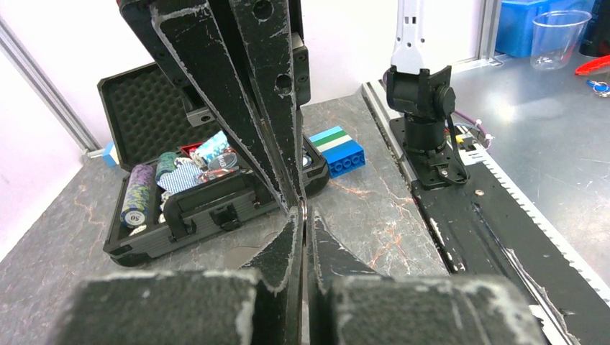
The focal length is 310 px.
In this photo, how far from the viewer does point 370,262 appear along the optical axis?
1.250 ft

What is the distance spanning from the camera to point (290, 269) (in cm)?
7.8

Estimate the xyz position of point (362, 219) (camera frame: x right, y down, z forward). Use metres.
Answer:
(0.074, 0.065, 0.437)

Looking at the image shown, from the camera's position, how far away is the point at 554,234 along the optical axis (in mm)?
355

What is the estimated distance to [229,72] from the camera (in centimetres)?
12.9

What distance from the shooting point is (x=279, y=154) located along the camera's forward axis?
152 mm

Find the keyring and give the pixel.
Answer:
(303,207)

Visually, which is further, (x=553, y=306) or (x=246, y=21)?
(x=553, y=306)

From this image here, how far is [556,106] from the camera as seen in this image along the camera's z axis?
0.540m

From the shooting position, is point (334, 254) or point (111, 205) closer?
point (334, 254)

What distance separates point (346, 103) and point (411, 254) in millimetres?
427

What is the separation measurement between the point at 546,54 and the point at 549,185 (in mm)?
375

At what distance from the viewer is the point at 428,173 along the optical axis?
46.3 centimetres

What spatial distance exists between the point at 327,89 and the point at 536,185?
0.505 m

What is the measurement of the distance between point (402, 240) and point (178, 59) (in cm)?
34.9

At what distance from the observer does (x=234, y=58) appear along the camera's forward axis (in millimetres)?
127

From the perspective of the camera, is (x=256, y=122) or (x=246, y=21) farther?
(x=256, y=122)

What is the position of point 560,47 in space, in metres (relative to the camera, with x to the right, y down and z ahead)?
(0.494, -0.250, 0.609)
